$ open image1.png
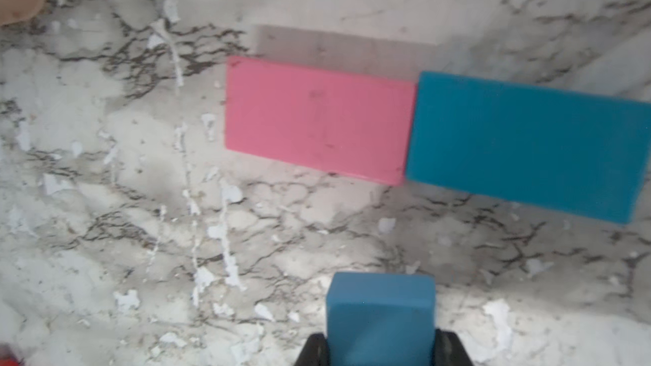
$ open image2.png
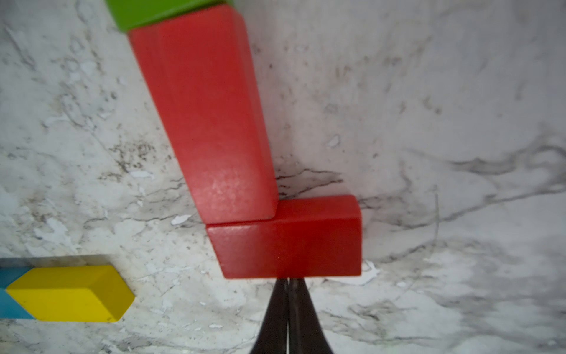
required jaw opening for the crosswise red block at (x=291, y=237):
3.0 cm.
